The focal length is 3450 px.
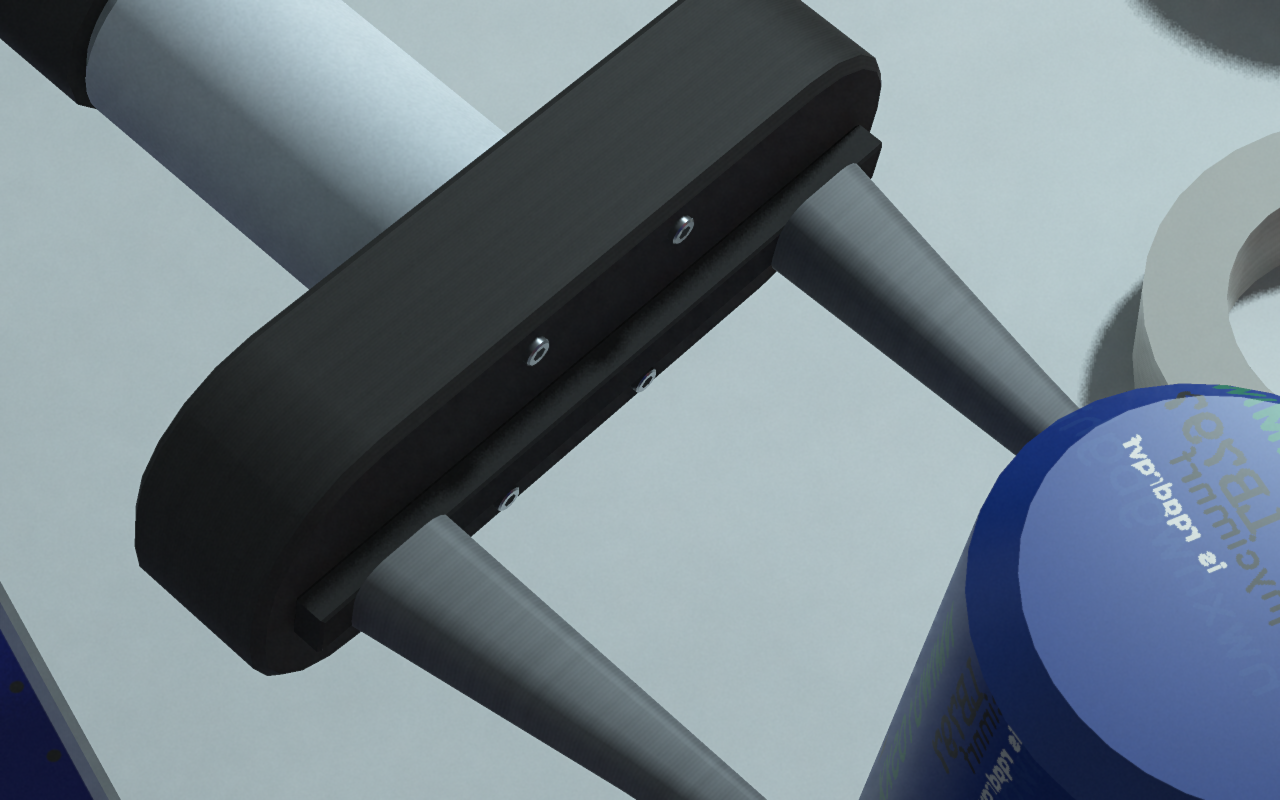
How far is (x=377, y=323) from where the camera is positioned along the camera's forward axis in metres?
0.519

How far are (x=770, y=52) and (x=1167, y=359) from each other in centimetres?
23.0

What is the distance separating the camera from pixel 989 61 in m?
0.848

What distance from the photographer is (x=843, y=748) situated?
733mm

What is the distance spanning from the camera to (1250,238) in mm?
785

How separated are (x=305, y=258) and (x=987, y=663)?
149 millimetres

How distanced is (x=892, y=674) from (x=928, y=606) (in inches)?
0.76

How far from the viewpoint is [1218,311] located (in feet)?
2.525

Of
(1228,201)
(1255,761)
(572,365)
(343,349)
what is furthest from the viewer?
(1228,201)

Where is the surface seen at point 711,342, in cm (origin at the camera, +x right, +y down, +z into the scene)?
(1.7, -1.3, 79.8)

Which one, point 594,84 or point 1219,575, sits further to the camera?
point 594,84

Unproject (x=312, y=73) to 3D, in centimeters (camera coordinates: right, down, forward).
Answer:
(-5.3, -5.2, 55.4)

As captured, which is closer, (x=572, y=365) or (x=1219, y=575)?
(x=1219, y=575)

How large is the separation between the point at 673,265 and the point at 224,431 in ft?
0.281

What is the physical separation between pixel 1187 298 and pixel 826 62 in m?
0.233

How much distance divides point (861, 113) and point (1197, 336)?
206mm

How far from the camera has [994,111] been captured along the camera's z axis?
2.751 feet

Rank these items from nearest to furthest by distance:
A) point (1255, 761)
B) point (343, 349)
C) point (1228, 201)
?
point (1255, 761)
point (343, 349)
point (1228, 201)

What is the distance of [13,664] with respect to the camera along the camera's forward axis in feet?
5.536

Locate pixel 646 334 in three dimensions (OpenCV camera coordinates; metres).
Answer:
(0.001, -0.011, 0.554)

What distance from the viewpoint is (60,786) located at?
164.6 centimetres

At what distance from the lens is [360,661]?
748 millimetres

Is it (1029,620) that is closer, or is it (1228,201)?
(1029,620)
